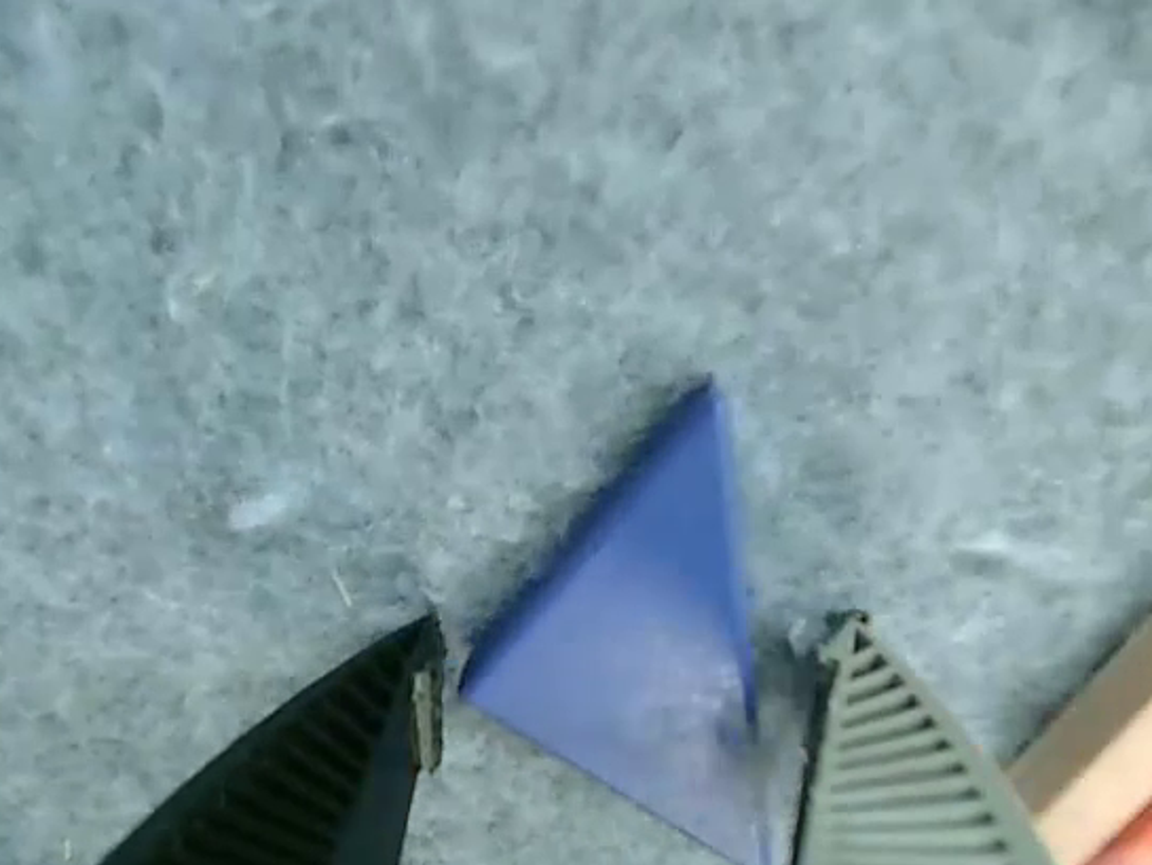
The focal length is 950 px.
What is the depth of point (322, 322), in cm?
10.0
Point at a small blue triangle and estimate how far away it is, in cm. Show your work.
Pixel: (618, 660)
Edges: (472, 655), (748, 627)
Apparent size = sqrt((748 - 472)^2 + (655 - 627)^2) = 277 px
Physical size ≈ 3.2 cm
Distance = focal length * physical size / apparent size = 950 * 3.2 / 277 = 11.0 cm
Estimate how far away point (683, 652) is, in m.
0.111
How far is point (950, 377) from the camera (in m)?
0.101
